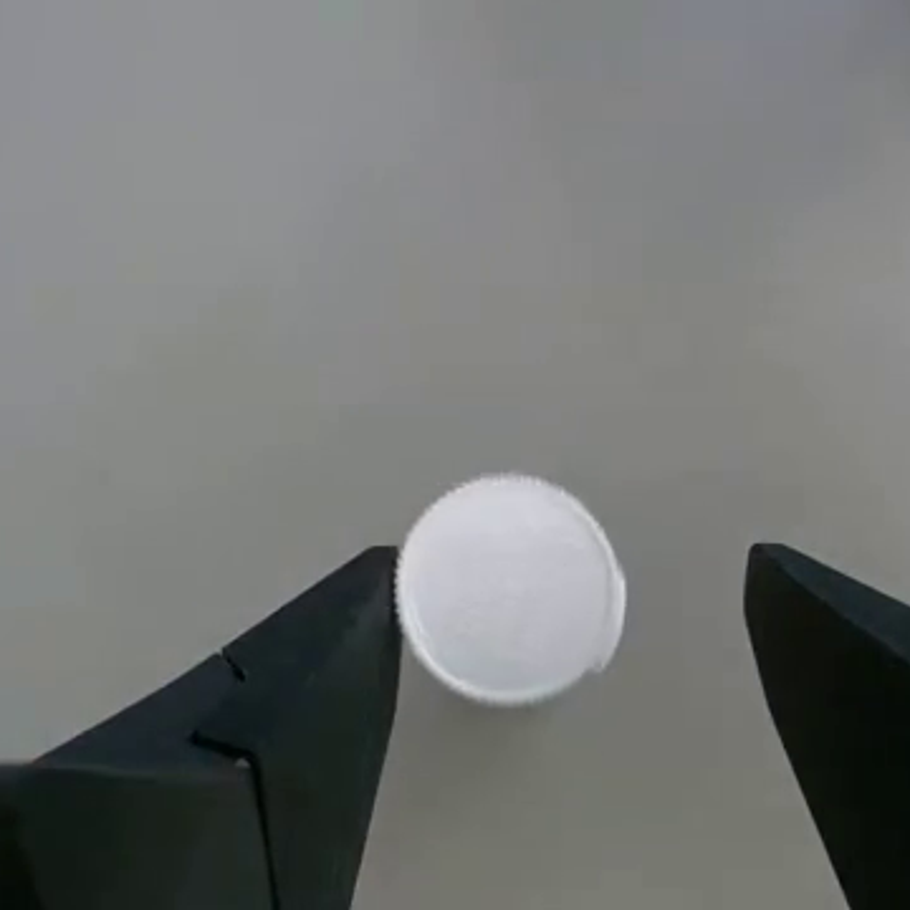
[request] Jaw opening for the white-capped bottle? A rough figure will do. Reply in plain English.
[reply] Just about 26 millimetres.
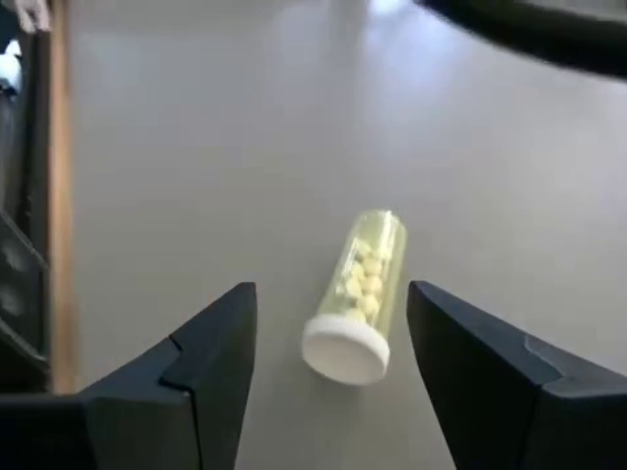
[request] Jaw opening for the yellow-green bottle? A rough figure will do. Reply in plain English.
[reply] Just about 24 millimetres.
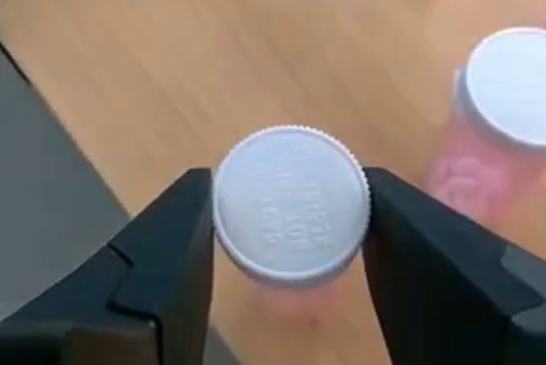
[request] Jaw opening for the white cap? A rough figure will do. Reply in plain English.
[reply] Just about 27 millimetres.
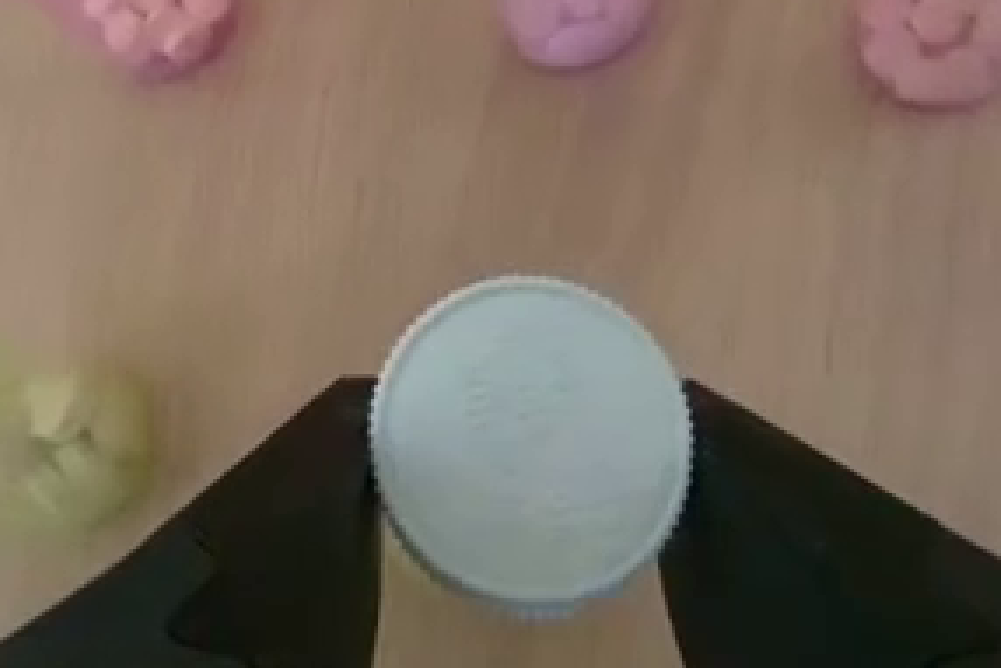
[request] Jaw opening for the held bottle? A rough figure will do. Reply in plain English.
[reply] Just about 25 millimetres.
